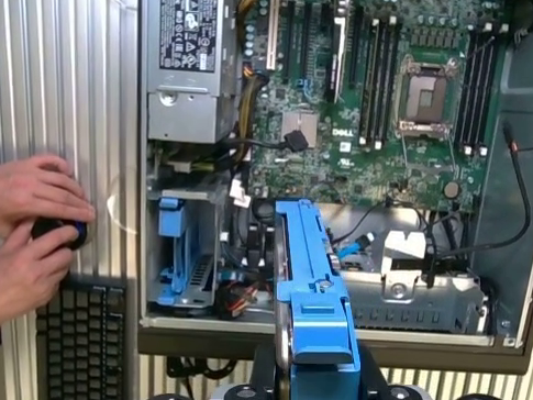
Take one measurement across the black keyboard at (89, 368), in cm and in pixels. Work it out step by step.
True span ≈ 12.2 cm
Edges: (37, 368), (123, 368)
Apparent span = 123 - 37 = 86 px
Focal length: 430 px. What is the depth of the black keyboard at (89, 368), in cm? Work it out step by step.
Depth = focal length × true span / apparent span = 430 × 12.2 / 86 = 61.0 cm
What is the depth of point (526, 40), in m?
0.497
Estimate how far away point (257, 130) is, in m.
0.554
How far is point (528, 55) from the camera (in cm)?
49.0
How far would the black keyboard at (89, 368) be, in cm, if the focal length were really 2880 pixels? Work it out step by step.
Depth = focal length × true span / apparent span = 2880 × 12.2 / 86 = 408.6 cm
